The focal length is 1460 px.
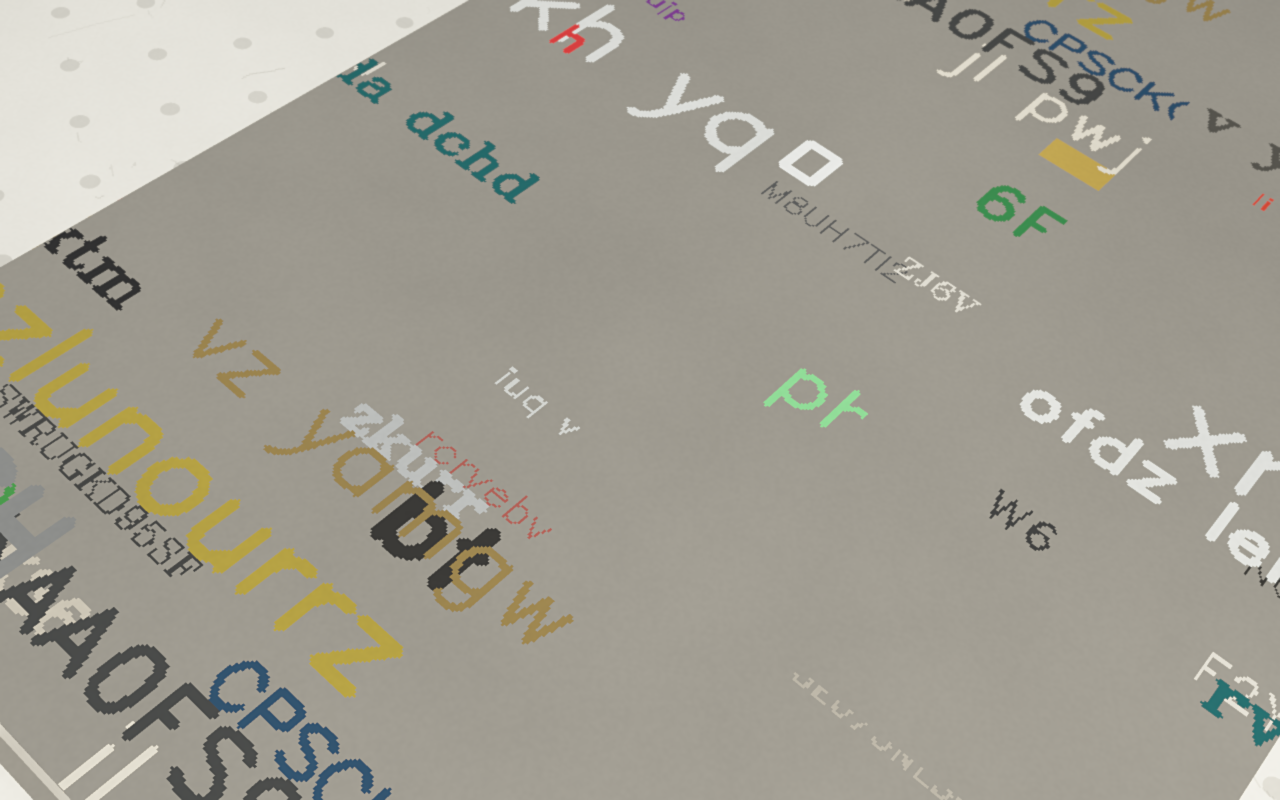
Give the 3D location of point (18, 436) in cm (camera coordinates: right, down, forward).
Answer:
(-7.6, 0.4, 17.8)

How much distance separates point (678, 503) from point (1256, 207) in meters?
0.11

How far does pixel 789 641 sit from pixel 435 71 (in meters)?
0.11

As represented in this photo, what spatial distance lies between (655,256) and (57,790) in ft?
0.34

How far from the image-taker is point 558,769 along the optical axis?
159mm

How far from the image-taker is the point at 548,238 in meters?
0.21

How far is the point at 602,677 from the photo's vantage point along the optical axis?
0.17 m

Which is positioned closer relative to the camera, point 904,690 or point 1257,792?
point 904,690

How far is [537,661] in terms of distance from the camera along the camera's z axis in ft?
0.55

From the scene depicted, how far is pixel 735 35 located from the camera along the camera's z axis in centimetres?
24.0

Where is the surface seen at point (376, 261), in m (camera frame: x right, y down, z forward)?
(-0.036, -0.019, 0.201)

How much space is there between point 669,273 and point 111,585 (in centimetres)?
8.5

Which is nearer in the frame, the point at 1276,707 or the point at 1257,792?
the point at 1276,707

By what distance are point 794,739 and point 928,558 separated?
31 mm

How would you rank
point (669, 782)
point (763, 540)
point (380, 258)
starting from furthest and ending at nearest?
point (380, 258), point (763, 540), point (669, 782)

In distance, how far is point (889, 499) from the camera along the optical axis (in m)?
0.19

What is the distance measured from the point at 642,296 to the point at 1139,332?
0.234 feet

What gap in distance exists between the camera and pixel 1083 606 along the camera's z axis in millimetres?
179

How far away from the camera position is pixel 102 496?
0.17 m

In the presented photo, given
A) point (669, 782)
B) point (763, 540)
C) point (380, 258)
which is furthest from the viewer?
point (380, 258)

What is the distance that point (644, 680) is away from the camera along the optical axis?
166 millimetres

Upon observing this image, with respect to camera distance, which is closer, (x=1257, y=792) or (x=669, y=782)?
(x=669, y=782)

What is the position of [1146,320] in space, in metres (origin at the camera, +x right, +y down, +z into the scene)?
(0.073, -0.011, 0.210)
